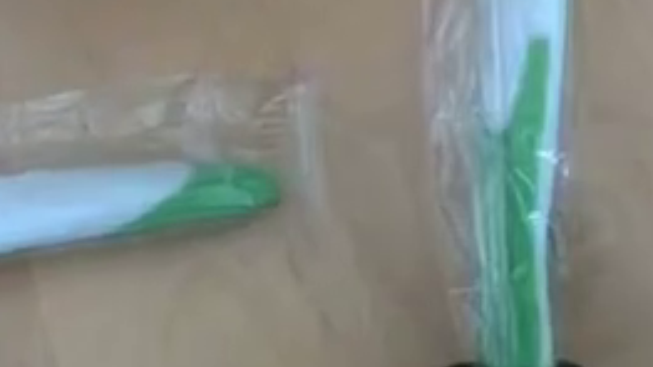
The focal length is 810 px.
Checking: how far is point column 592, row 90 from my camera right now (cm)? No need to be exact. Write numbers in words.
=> eleven centimetres
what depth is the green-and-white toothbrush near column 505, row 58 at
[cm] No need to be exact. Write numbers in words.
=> eleven centimetres
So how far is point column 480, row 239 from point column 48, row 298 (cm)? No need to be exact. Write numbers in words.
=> six centimetres
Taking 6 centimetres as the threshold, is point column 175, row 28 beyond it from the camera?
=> yep
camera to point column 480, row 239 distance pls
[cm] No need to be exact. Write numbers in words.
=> eleven centimetres
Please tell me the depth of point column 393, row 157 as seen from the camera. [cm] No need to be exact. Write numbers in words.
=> eleven centimetres
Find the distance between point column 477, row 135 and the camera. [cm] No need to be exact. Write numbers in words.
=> eleven centimetres
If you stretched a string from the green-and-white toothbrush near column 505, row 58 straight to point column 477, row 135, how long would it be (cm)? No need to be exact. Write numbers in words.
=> one centimetre
